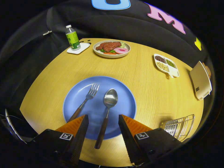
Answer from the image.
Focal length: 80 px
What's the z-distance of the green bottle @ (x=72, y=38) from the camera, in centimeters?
32.3 cm.
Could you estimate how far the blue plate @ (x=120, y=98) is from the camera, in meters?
0.219 m.
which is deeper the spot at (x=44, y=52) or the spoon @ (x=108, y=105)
The spot at (x=44, y=52).
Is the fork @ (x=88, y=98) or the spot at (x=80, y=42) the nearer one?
The fork @ (x=88, y=98).
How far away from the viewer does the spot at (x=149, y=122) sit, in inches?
7.0 in.
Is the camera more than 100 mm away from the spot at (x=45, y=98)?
Yep.
